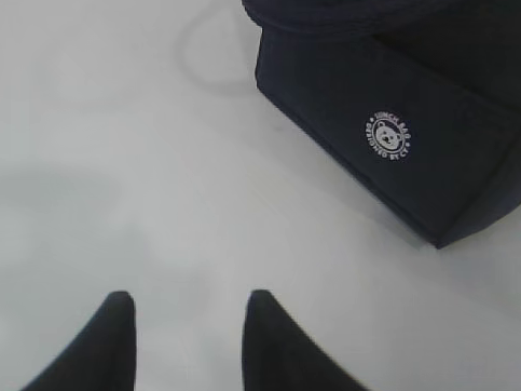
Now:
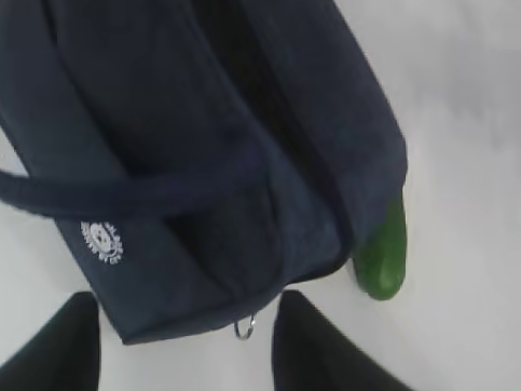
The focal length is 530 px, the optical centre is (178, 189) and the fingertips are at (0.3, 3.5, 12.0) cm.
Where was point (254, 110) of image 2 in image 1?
out of view
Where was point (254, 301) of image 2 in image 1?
out of view
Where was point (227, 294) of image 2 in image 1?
[519, 113]
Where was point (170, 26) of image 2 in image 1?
out of view
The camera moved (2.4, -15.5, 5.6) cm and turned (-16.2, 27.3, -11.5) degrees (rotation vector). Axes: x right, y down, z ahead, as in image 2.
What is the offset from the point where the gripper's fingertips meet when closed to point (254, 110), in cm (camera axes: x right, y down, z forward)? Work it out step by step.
Match in image 1: out of view, so can't triangulate
Depth by eye ≈ 21.9 cm
Right of the camera = (x - centre x) · depth / focal length = (254 - 178) · 21.9 / 530 = 3.1 cm
Down from the camera = (y - centre y) · depth / focal length = (110 - 189) · 21.9 / 530 = -3.3 cm
From the fingertips = (right, down, depth) - fingertips = (3.1, -3.3, 21.9) - (0.3, 3.5, 12.0) = (2.8, -6.8, 9.9) cm
Is that point where the fingertips would close? no
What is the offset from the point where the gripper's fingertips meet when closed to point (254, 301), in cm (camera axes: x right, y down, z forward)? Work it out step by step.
Match in image 1: out of view, so can't triangulate
Depth by eye ≈ 24.9 cm
Right of the camera = (x - centre x) · depth / focal length = (254 - 178) · 24.9 / 530 = 3.6 cm
Down from the camera = (y - centre y) · depth / focal length = (301 - 189) · 24.9 / 530 = 5.3 cm
From the fingertips = (right, down, depth) - fingertips = (3.6, 5.3, 24.9) - (0.3, 3.5, 12.0) = (3.3, 1.8, 12.9) cm
Is that point where the fingertips would close? no
